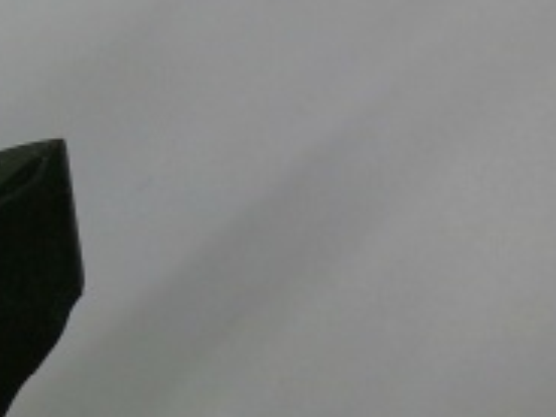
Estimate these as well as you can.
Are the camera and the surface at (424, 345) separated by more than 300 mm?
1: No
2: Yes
1
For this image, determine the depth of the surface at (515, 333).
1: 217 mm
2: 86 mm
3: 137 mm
1
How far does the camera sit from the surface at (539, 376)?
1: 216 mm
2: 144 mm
1
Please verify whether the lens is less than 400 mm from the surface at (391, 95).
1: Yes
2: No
1
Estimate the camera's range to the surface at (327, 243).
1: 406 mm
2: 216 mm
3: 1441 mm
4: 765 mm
2
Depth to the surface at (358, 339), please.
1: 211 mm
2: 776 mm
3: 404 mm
1
